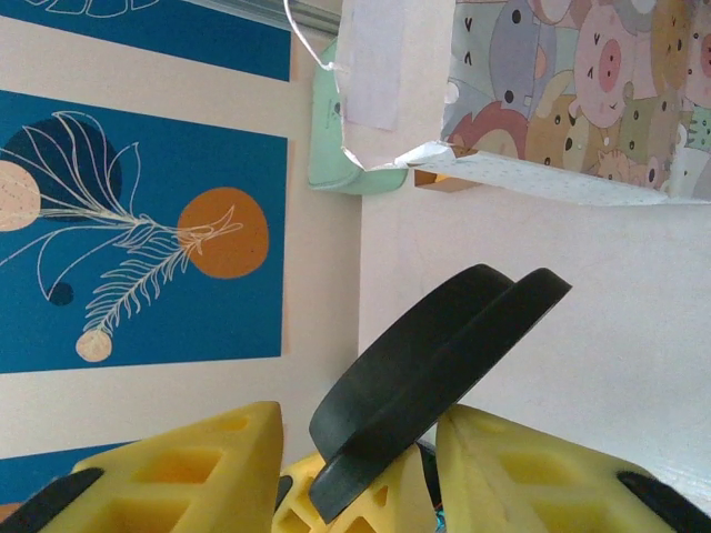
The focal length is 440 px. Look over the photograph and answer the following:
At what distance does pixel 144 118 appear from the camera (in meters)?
0.71

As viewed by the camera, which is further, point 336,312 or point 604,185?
point 336,312

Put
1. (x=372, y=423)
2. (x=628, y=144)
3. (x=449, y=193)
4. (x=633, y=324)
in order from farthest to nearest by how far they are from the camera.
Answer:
(x=449, y=193)
(x=633, y=324)
(x=628, y=144)
(x=372, y=423)

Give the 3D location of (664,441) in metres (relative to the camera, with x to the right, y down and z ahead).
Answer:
(0.253, 0.142, 0.350)

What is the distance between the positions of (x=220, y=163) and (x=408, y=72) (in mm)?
541

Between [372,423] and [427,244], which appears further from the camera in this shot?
[427,244]

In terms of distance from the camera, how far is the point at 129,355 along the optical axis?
2.323 feet

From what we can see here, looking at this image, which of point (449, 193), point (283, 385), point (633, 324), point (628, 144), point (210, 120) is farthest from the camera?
point (283, 385)

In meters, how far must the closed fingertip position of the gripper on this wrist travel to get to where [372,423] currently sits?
0.01

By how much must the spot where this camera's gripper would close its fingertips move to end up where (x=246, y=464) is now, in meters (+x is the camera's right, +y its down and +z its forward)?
(-0.018, -0.003, -0.027)

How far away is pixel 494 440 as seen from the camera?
0.07m

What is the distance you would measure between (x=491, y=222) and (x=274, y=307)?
44.2cm

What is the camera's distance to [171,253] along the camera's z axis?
2.411ft

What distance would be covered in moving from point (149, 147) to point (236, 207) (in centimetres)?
16.9

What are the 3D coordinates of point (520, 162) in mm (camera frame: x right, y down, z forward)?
(87, -54, 226)

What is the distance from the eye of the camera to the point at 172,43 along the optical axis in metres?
0.73

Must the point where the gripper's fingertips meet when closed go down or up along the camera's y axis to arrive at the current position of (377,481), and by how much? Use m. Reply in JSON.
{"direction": "down", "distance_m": 0.036}

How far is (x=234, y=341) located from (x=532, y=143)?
66.7 cm

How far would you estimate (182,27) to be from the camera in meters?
0.74

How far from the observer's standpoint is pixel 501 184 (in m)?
0.30

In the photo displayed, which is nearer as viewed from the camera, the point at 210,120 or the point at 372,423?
the point at 372,423

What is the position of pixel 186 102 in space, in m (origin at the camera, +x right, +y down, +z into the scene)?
(-0.286, -0.281, 0.743)

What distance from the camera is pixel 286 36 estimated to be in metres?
0.82

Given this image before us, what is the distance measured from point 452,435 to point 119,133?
77.4 centimetres

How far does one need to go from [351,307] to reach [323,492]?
0.78m

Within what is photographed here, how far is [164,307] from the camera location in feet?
2.40

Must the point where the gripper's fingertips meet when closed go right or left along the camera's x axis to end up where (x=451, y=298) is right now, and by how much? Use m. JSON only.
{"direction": "right", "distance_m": 0.020}
